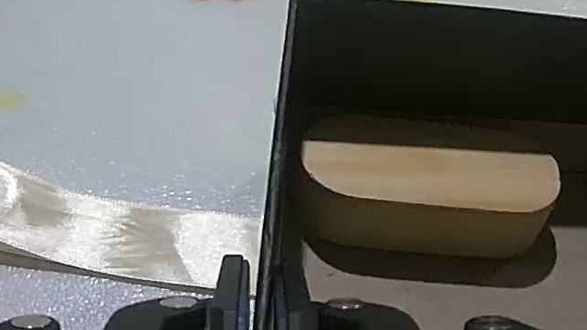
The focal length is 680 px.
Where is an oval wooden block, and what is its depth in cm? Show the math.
Pixel: (387, 183)
Edge pixels: (422, 253), (434, 123)
Span in the image = √((434 − 422)² + (253 − 123)²) = 131 px
Real span ≈ 4.4 cm
Distance from the camera = focal length × real span / span in the image = 680 × 4.4 / 131 = 22.8 cm
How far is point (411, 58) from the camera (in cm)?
22.0
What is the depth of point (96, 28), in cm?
32.0
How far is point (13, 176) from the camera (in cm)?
23.2
